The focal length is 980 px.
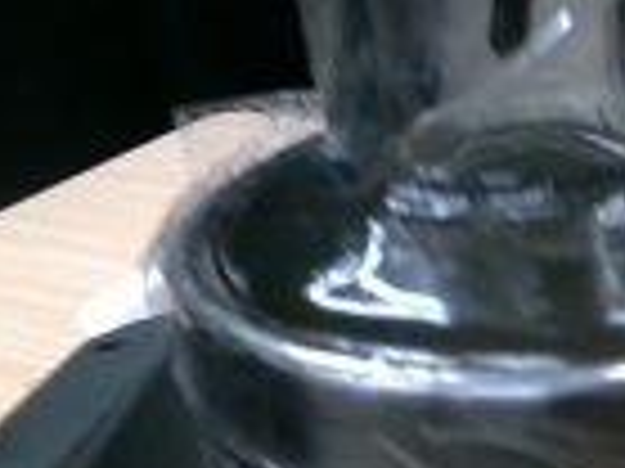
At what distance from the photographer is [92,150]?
1.665 meters

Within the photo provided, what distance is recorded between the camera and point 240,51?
1.748 metres

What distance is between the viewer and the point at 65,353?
1.372ft

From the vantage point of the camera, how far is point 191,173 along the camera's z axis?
0.609 m

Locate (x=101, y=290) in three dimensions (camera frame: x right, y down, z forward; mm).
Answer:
(-95, 27, 470)

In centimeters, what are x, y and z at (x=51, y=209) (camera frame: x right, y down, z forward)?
(-14.4, -1.3, 58.4)

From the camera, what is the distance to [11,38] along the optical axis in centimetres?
152.1

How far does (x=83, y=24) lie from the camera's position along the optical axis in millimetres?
1606

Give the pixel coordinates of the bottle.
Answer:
[528, 290]

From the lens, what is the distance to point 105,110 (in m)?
1.666

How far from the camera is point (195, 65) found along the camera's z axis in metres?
1.674
